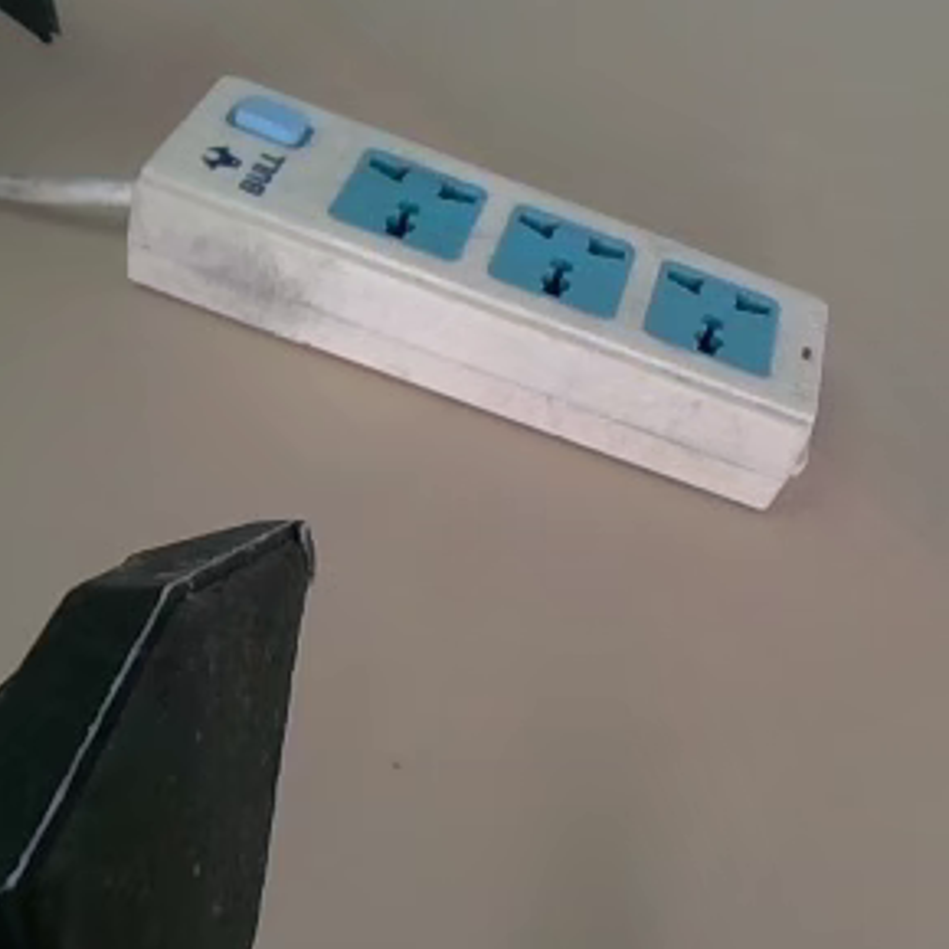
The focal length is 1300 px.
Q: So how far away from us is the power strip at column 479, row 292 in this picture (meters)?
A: Approximately 0.315 m.
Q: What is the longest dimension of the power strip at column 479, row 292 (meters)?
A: Approximately 0.175 m.
